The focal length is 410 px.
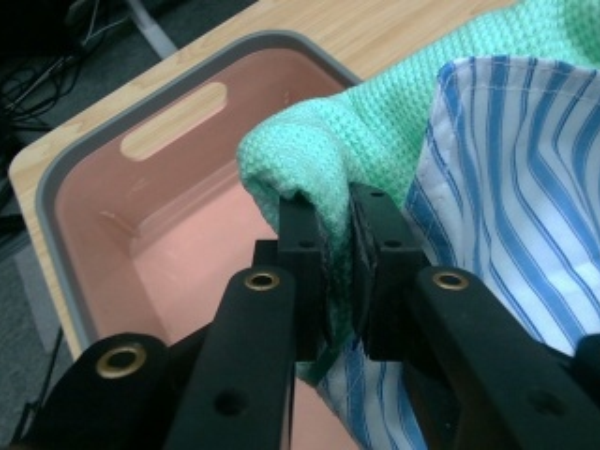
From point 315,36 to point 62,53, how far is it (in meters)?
1.52

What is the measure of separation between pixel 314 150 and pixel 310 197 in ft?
0.04

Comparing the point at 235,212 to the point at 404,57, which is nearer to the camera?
the point at 235,212

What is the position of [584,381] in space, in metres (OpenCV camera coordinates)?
(0.040, 0.022, 0.057)

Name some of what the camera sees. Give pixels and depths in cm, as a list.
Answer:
- green waffle-weave cloth (355,113): 11.5 cm
- smooth blue-striped cloth (561,188): 9.9 cm

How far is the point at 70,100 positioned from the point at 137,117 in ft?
5.07

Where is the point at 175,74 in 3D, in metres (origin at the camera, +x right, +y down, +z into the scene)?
(-0.126, -0.152, 0.408)

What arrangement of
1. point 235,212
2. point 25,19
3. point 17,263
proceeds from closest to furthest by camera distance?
point 235,212, point 17,263, point 25,19

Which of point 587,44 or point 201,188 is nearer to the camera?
point 587,44

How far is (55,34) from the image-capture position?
144.5 cm

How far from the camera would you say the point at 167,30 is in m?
1.61

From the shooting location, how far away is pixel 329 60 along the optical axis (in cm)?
24.1

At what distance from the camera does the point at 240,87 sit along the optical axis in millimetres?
287

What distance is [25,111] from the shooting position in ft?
5.08

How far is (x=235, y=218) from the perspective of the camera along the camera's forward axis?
30.4 cm

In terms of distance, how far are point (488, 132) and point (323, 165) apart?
0.126 feet

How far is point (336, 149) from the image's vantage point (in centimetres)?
10.4

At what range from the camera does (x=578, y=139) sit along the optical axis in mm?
94
